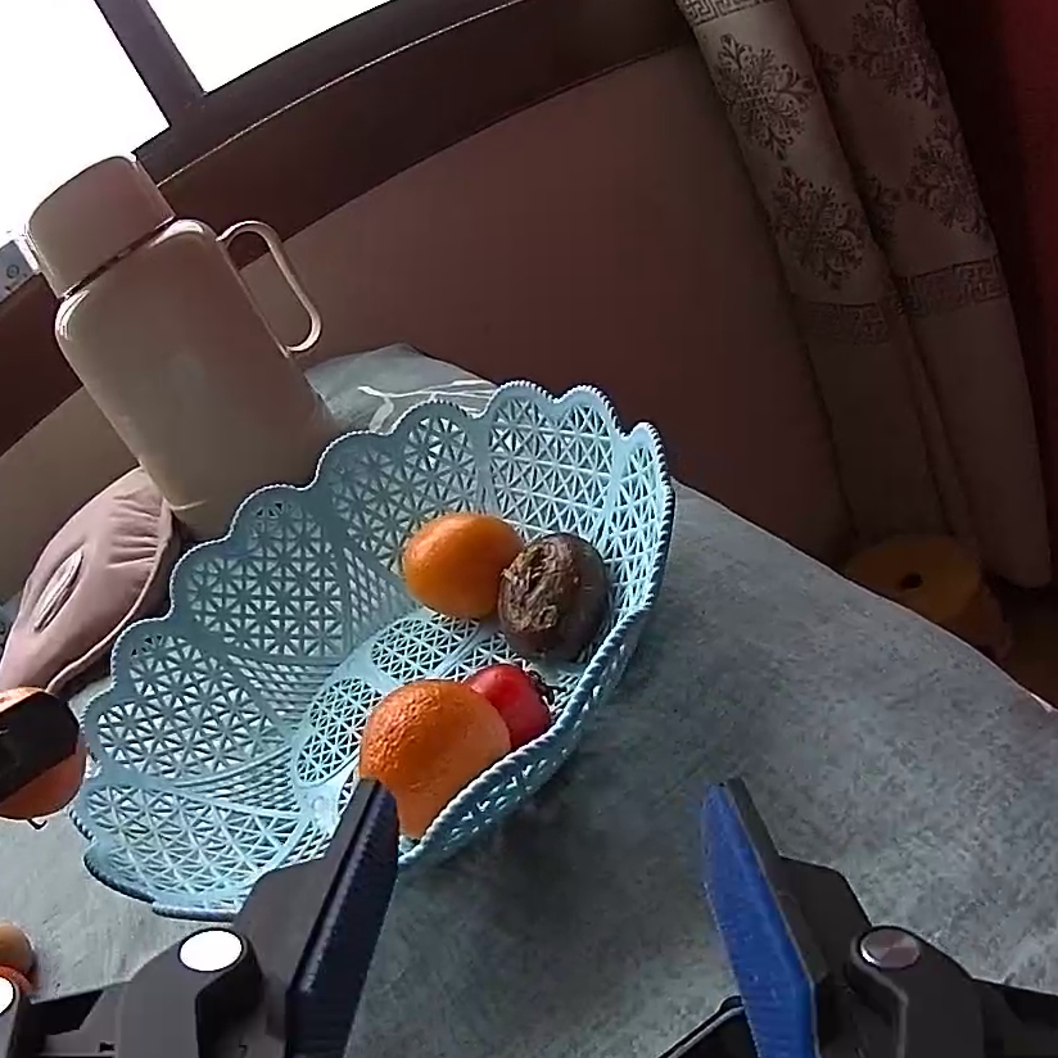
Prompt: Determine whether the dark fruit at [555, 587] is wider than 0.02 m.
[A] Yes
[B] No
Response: [A] Yes

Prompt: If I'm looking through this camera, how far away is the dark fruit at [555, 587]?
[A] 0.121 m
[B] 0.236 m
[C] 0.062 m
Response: [B] 0.236 m

